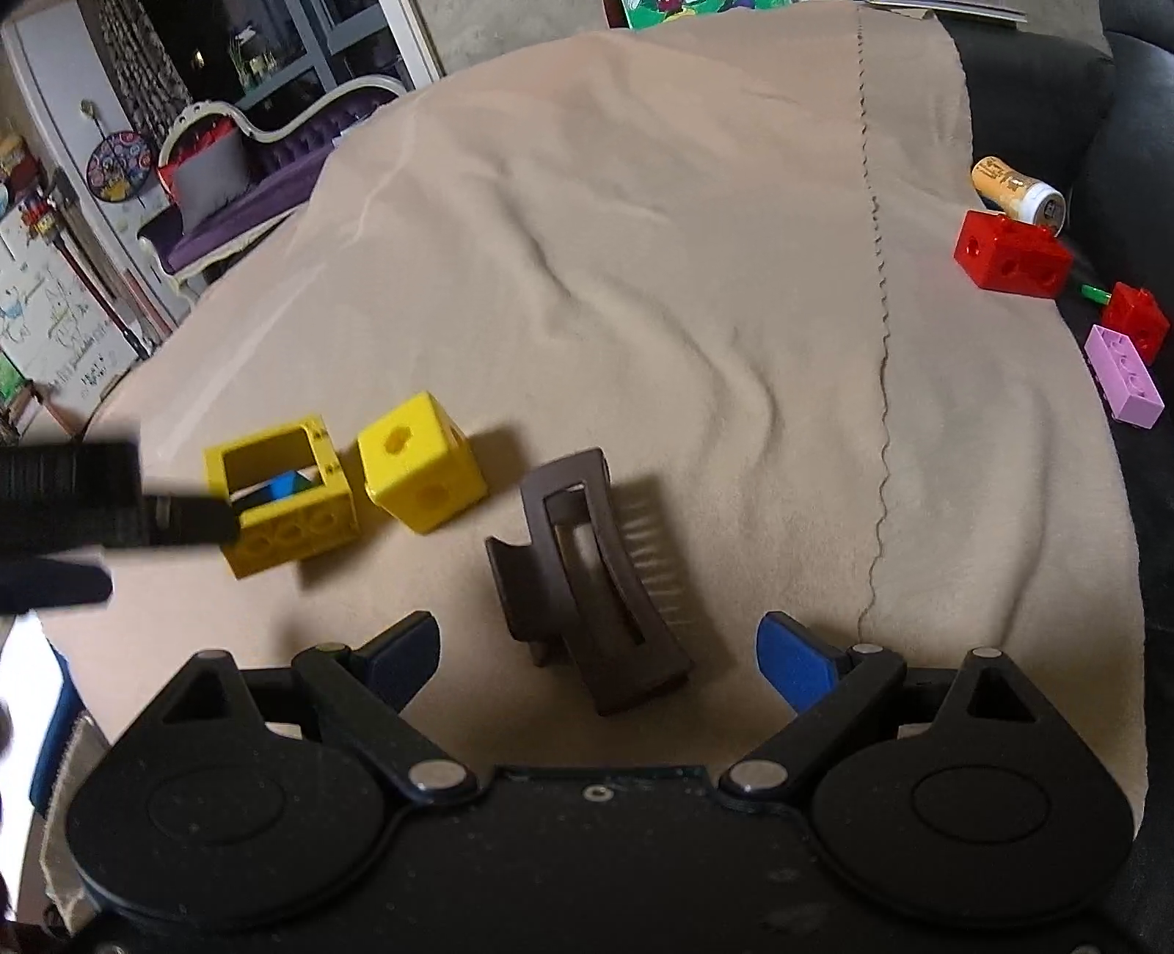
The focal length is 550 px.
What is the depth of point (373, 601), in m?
0.20
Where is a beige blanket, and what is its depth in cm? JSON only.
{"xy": [679, 246], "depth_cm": 29.0}
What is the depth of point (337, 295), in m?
0.38
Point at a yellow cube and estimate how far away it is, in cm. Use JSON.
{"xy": [422, 472], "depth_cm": 18.6}
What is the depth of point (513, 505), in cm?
20.8
